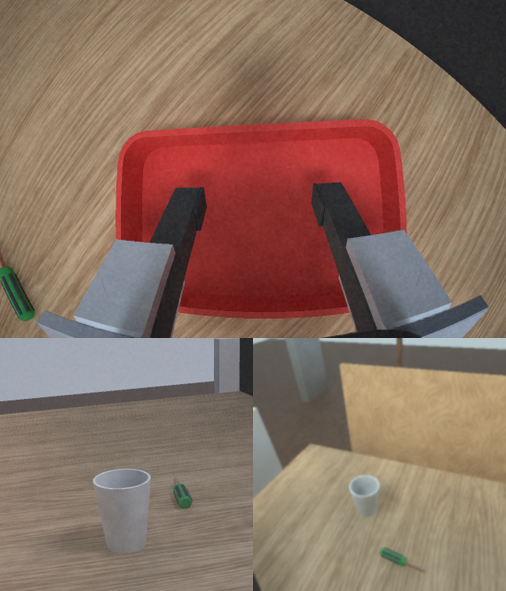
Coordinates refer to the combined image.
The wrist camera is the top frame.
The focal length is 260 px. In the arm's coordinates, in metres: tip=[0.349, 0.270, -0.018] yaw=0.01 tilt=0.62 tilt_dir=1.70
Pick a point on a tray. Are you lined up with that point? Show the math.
Tray: pixel (261, 208)
Spot straight below the gripper: (263, 197)
Gap right in the picture ~ -0.001 m
Gap up in the picture ~ -0.006 m
Picture right, in the arm's axes = (cos(yaw), sin(yaw)) = (cos(0.01), sin(0.01)) = (1.000, 0.010)
Picture up, in the arm's axes = (-sin(yaw), cos(yaw)) = (-0.010, 1.000)
Move = gap right * picture right + gap up * picture up = -0.001 * (1.000, 0.010) + (-0.006) * (-0.010, 1.000) = (-0.001, -0.006) m
Target = tip + move = (0.349, 0.270) + (-0.001, -0.006) = (0.348, 0.264) m
Distance to move = sqrt((-0.001)**2 + (-0.006)**2) = 0.006 m
Lined up (within 0.02 m)? 0.006 < 0.02, so yes
